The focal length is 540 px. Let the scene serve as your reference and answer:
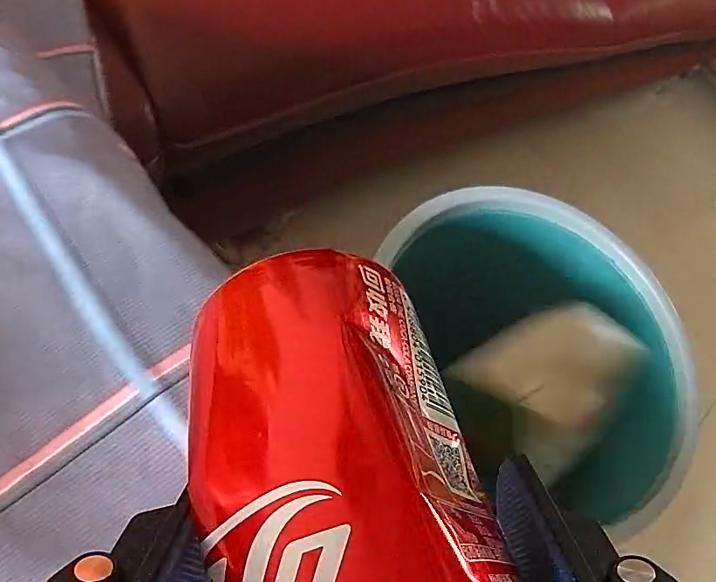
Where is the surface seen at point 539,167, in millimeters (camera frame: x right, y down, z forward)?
(371, -258, 1047)

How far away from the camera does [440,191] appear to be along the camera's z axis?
0.938 m

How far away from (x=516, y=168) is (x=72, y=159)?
941 mm

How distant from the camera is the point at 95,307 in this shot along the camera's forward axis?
0.609ft

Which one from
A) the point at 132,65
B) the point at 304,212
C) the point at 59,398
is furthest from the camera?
the point at 304,212

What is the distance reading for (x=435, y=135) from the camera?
0.731m

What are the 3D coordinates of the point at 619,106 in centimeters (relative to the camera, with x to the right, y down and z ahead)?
(70.3, -51.3, 127.6)

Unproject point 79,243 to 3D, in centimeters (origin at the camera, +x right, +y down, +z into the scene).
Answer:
(-11.3, -2.1, 19.7)

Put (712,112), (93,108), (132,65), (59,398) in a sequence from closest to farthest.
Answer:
(59,398)
(93,108)
(132,65)
(712,112)

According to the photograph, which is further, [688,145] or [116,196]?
[688,145]

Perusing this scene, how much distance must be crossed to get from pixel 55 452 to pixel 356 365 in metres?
0.124

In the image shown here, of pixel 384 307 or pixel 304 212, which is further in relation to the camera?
pixel 304 212

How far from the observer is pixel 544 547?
80 mm

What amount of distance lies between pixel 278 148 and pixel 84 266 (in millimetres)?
385

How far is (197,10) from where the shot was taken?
0.428m

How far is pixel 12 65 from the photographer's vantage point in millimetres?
247

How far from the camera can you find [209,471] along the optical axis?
3.62 inches

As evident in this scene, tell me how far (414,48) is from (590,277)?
31.2 cm

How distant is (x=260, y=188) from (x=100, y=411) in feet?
1.499

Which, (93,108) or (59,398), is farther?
(93,108)

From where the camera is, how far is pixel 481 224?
36.7cm

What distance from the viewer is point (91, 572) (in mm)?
67

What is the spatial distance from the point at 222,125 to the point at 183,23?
0.103 metres
